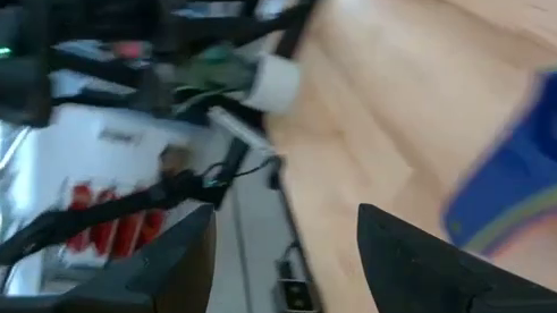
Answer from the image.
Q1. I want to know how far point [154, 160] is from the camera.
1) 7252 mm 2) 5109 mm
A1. 2)

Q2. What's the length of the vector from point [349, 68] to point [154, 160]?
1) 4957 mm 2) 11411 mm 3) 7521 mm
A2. 1)

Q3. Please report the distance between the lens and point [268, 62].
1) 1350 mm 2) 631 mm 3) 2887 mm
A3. 2)

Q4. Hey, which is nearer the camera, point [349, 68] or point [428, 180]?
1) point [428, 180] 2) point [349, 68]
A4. 1)

